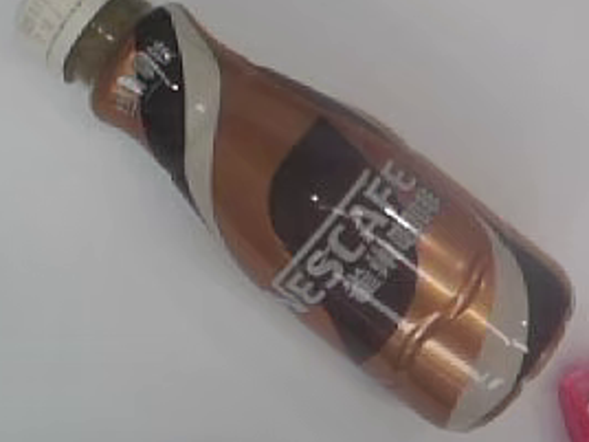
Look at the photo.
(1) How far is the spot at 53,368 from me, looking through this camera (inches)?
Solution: 12.9
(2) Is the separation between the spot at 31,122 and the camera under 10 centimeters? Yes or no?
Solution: no
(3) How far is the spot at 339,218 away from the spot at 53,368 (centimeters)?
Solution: 10.8
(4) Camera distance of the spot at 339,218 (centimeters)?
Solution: 27.4
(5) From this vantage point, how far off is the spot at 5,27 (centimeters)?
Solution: 32.6
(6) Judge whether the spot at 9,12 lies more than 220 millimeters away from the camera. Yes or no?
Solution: yes
